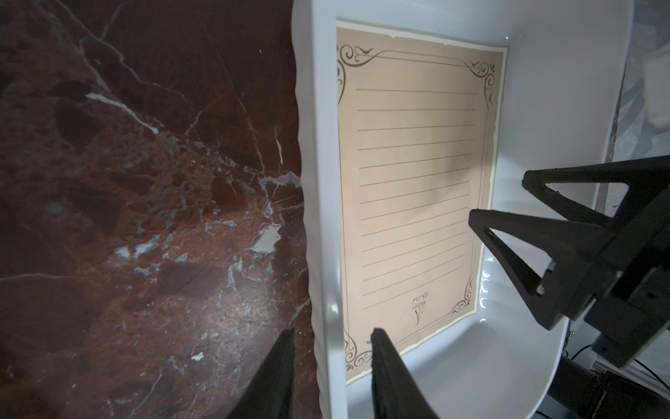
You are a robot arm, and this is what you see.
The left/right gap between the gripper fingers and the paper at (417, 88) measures six centimetres to the right.
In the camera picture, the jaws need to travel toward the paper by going up.
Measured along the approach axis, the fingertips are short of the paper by thirteen centimetres.
